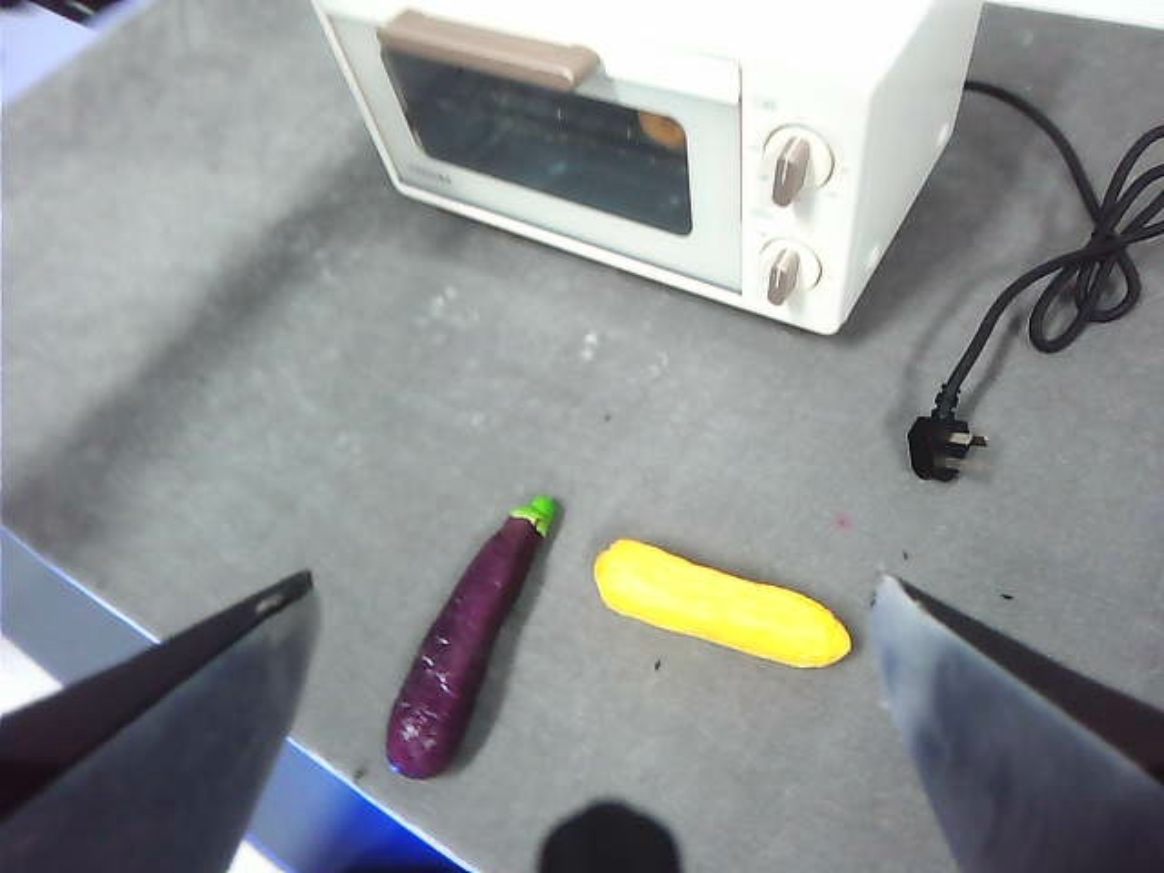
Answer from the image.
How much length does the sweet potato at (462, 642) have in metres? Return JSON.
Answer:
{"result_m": 0.155}
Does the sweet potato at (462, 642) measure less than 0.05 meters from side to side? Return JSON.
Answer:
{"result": true}
